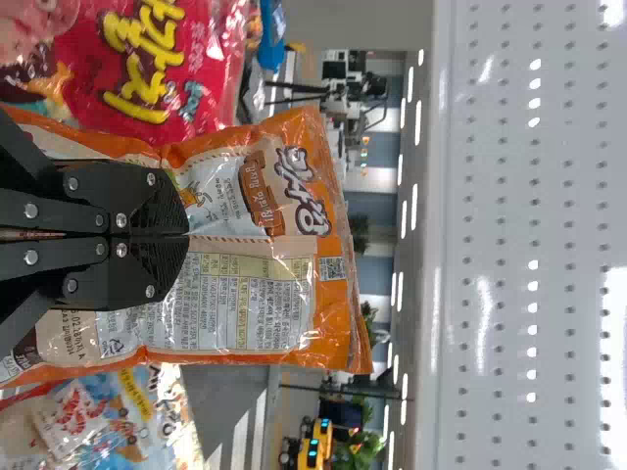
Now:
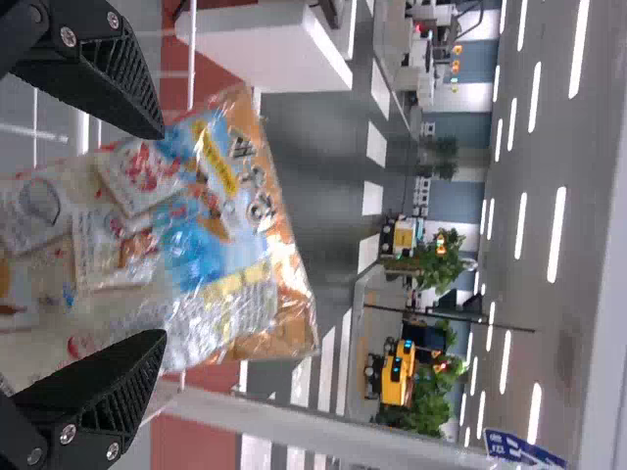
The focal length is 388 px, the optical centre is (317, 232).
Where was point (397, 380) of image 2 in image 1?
[313, 465]
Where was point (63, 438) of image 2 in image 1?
on the gripper
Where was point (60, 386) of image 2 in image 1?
on the gripper
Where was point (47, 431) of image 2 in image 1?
on the gripper
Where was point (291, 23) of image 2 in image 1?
hidden
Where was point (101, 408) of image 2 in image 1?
on the gripper
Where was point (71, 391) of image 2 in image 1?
on the gripper
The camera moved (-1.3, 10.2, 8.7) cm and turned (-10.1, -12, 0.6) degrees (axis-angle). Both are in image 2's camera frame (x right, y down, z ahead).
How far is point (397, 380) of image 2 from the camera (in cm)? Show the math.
Match in image 1: (313, 465)
Lens distortion: small
Corrected for the turn = (313, 465) rotated by (10.1, 12, -0.6) degrees = (394, 383)
Parallax in x = 394 − 397 = -3 px, too small to triangulate
Depth ≈ 621.0 cm
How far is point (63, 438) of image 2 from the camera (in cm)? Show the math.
Match in image 1: it moves with the camera, so can't triangulate
Depth ≈ 9.6 cm
